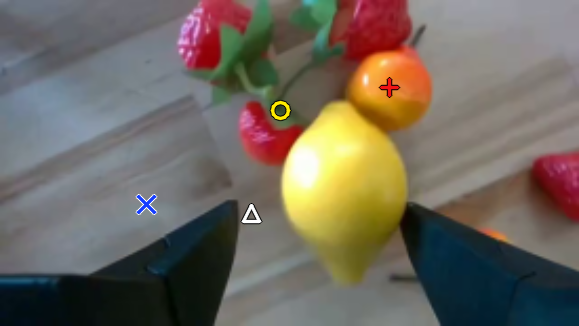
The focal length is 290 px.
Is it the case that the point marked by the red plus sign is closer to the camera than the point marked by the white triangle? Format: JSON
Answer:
{"result": true}
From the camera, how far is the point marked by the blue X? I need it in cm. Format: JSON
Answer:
{"result_cm": 12.8}
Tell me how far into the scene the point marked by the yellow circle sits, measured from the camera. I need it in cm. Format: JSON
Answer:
{"result_cm": 11.3}
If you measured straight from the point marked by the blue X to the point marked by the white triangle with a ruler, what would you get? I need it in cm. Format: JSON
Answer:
{"result_cm": 4.6}
